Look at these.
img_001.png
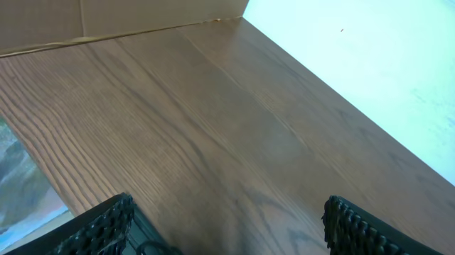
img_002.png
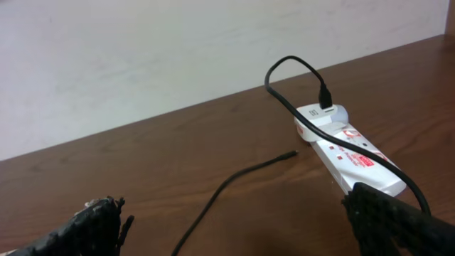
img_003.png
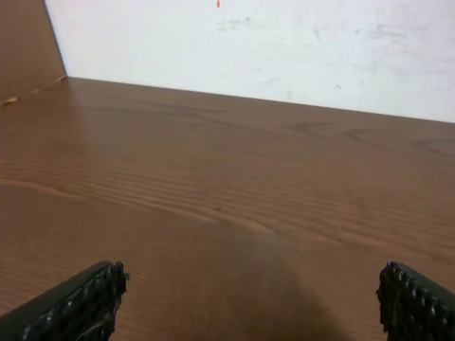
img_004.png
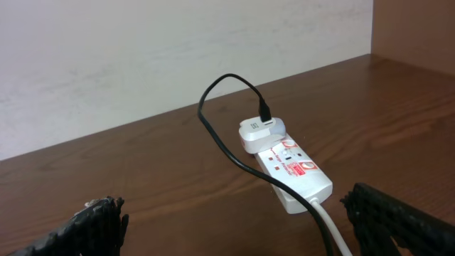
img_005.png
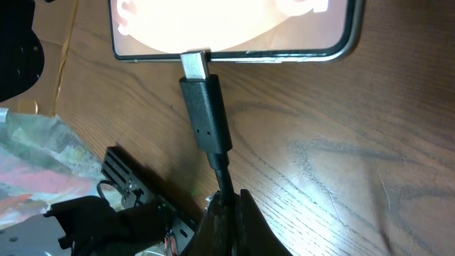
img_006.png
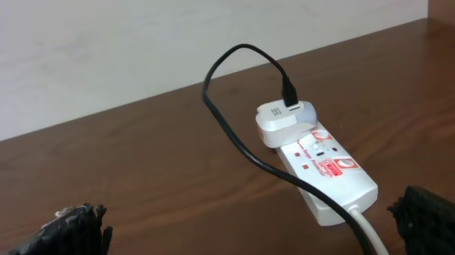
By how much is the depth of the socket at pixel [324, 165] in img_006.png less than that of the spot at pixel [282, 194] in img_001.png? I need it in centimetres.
15.2

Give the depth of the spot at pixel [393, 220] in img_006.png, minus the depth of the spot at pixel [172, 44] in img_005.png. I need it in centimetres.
19.9

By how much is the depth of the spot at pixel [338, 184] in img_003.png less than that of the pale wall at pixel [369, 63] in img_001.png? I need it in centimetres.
32.0

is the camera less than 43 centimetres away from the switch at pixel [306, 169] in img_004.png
yep

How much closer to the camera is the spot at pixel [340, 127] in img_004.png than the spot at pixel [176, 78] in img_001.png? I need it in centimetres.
16.2

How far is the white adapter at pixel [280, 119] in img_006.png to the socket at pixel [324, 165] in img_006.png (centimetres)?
6.9

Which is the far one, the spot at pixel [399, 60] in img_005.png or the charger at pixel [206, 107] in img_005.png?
spot at pixel [399, 60] in img_005.png

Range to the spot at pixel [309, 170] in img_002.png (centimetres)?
31.9

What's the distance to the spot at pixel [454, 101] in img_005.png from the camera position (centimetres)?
19.4

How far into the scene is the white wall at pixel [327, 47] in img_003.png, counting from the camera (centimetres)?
52.7

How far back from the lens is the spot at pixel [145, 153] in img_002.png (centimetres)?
47.3

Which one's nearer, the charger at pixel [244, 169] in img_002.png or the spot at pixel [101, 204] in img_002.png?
spot at pixel [101, 204] in img_002.png

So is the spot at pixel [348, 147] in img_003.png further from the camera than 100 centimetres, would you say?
nope

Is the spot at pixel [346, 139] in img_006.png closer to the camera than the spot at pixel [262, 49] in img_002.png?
yep

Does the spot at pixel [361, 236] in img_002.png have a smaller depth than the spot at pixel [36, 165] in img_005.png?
yep

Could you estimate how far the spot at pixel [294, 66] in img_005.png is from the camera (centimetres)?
27.3

